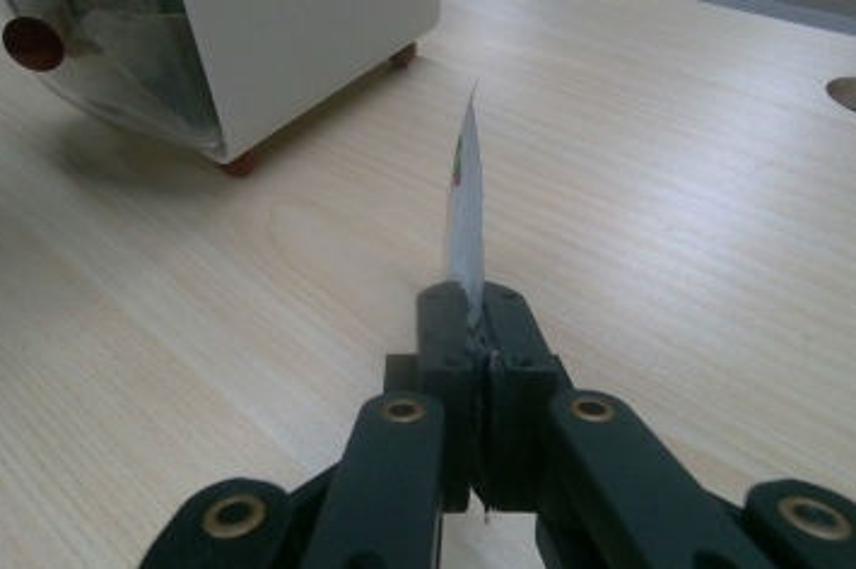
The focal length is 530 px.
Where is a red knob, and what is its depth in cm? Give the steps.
Pixel: (32, 42)
Endpoints: (13, 59), (51, 29)
Size in pixels = √((51 − 13)² + (59 − 29)²) = 48 px
Actual size ≈ 1.7 cm
Distance from the camera = focal length × actual size / size in pixels = 530 × 1.7 / 48 = 18.8 cm
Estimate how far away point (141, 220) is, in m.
0.203
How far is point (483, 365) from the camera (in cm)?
8.7
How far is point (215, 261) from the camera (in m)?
0.188
